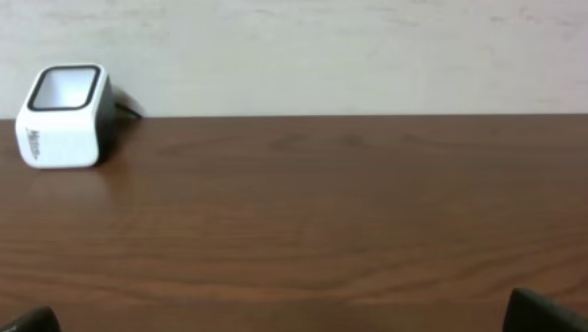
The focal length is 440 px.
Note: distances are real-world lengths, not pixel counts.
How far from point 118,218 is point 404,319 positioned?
0.27 m

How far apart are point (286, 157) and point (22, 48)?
15.02 inches

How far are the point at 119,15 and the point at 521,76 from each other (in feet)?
1.75

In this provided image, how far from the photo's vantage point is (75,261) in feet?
1.15

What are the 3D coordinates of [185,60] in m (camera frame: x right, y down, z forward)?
(-0.145, -0.139, 0.573)

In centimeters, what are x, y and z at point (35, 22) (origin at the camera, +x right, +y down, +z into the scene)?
(-33.1, -18.4, 54.1)

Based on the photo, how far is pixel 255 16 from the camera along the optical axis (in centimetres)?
54.9

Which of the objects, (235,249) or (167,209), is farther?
(167,209)

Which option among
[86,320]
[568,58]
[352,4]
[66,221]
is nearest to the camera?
[86,320]

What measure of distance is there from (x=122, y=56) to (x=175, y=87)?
79mm

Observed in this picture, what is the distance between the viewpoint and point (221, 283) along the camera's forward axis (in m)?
0.33

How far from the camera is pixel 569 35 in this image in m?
0.57

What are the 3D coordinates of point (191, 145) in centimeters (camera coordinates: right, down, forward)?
(-12.8, -2.6, 53.6)

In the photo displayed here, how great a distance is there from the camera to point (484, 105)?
0.61m

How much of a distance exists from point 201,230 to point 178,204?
0.05 meters

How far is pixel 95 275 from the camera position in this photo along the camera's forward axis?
13.23 inches

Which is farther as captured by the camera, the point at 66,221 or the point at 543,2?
the point at 543,2

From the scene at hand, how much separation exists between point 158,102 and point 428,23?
1.219ft

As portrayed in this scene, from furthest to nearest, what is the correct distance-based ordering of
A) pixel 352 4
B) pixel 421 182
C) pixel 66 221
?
pixel 352 4
pixel 421 182
pixel 66 221

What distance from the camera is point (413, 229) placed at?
15.45 inches

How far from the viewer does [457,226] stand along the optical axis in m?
0.40

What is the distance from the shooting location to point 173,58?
0.57m

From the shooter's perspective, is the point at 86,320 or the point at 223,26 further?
the point at 223,26
